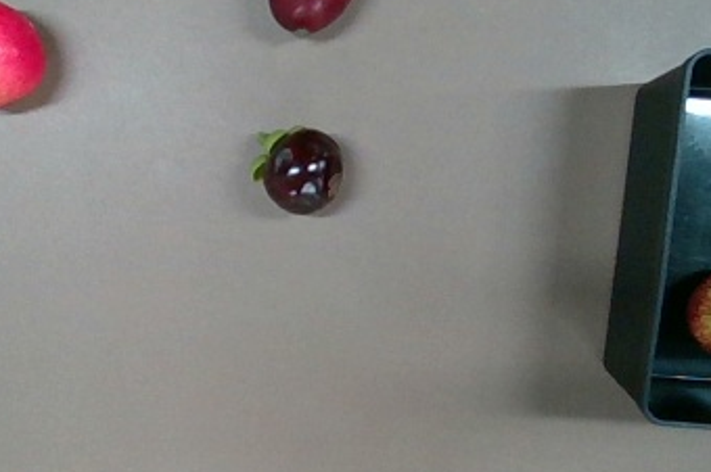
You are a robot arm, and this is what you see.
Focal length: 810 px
distance from camera to the small dark purple fruit?
Approximately 565 millimeters
Ignore everything else; how wide is the small dark purple fruit?
Approximately 64 millimeters
